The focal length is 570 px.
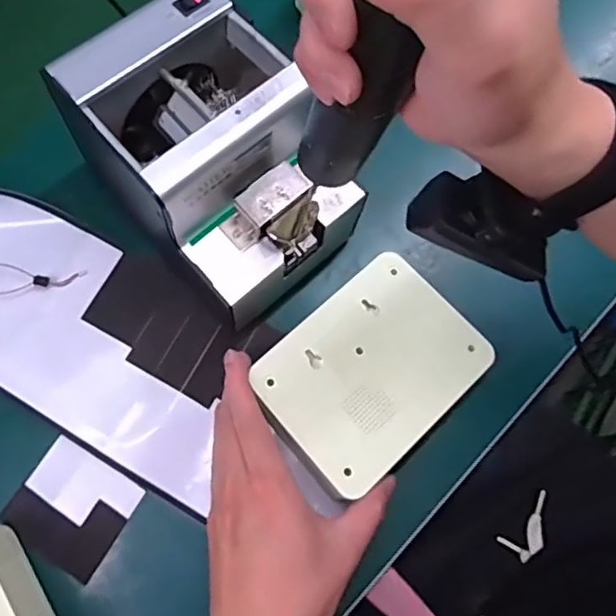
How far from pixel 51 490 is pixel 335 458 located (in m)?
0.20

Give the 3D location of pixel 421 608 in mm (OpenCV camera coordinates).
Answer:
(81, 218, 464)

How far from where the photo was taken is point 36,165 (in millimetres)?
456

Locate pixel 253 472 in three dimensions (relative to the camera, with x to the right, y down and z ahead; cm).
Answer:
(-3.4, 9.4, 34.7)

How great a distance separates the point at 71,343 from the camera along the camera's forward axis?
418 mm

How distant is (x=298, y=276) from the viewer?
42.5 cm

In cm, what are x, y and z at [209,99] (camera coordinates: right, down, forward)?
(-7.5, -15.8, 40.7)

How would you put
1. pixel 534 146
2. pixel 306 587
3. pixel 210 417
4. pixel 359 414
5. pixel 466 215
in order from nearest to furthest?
pixel 534 146 → pixel 466 215 → pixel 306 587 → pixel 359 414 → pixel 210 417

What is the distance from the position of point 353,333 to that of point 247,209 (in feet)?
0.36

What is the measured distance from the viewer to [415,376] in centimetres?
38.5

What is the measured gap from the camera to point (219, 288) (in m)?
0.36

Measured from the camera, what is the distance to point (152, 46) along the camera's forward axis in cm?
33.4

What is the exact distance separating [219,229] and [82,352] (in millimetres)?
145

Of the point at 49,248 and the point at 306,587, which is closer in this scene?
the point at 306,587

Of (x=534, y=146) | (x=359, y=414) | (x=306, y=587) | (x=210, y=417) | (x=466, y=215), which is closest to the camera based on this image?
(x=534, y=146)

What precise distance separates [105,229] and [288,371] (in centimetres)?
19.5

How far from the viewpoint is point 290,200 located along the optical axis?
0.36 meters

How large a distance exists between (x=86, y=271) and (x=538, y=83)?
1.160 ft

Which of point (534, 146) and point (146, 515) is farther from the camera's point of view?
point (146, 515)

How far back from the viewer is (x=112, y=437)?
1.313 ft

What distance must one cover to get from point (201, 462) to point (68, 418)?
9.8 centimetres

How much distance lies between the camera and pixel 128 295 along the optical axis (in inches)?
17.09
